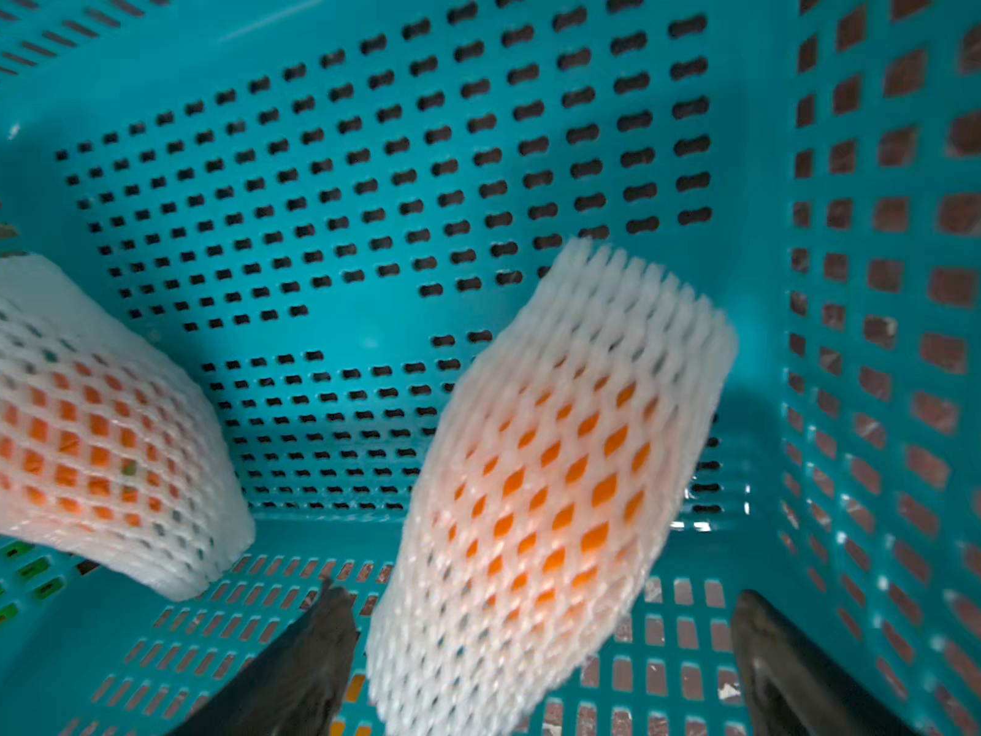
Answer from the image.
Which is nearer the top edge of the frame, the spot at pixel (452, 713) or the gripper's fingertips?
the gripper's fingertips
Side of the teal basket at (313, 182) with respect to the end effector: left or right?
left
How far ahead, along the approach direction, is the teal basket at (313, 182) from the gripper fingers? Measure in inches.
3.7 inches
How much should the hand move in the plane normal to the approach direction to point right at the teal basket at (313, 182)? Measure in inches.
3.2 inches to the left, 3.1 inches up
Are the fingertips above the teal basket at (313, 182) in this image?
no
